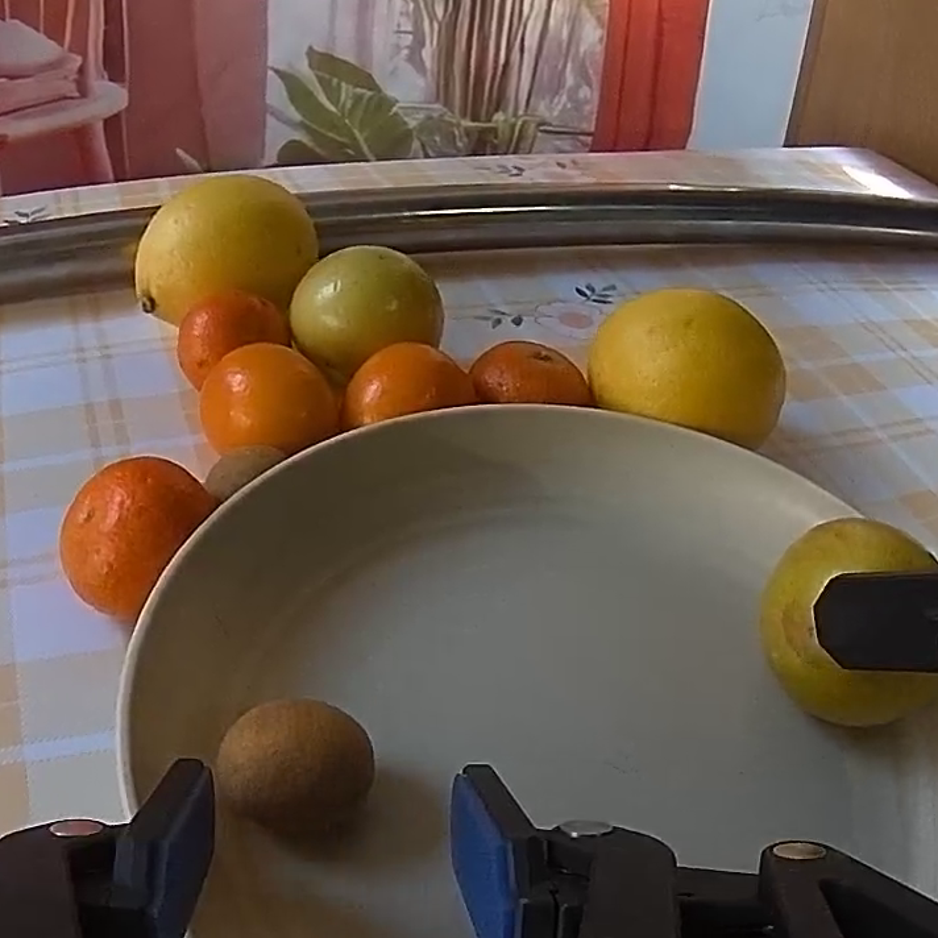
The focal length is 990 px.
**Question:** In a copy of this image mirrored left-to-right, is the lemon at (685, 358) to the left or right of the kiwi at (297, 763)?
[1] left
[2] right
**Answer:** 1

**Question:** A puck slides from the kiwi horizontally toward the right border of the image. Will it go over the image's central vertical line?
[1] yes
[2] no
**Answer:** 1

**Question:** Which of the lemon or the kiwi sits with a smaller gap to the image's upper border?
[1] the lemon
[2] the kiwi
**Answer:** 1

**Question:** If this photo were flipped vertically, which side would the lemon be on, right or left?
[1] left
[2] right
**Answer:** 2

